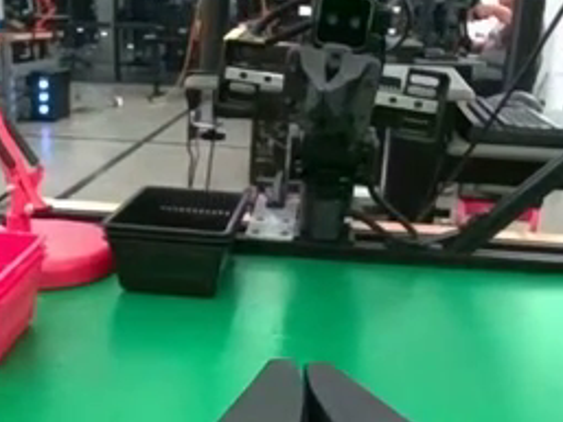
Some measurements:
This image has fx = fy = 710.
3D dist point (548, 171) to point (546, 420) - 33.8 cm.
camera proximity point (325, 169) vs point (546, 420) - Point (546, 420).
distant one of point (207, 265), point (312, 206) - Point (312, 206).
point (544, 416) range from camera - 45.9 cm.
Euclidean distance point (544, 416) to point (312, 206) - 35.6 cm.
point (548, 171) observed depth - 72.8 cm.
estimated depth of point (360, 200) - 99.6 cm.
